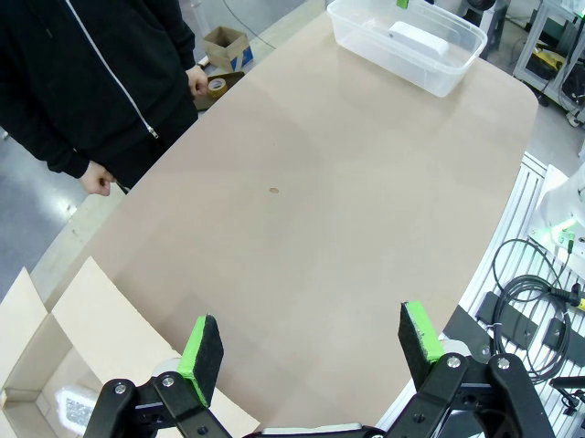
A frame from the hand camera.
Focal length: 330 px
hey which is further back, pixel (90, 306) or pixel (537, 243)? Pixel (537, 243).
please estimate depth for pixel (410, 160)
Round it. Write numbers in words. Fifty-six centimetres.
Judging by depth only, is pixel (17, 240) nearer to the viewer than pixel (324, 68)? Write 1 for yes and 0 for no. 0
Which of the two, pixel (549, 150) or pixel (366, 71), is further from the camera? Pixel (549, 150).
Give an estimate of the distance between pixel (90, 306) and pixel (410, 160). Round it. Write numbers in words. Fifty-eight centimetres.
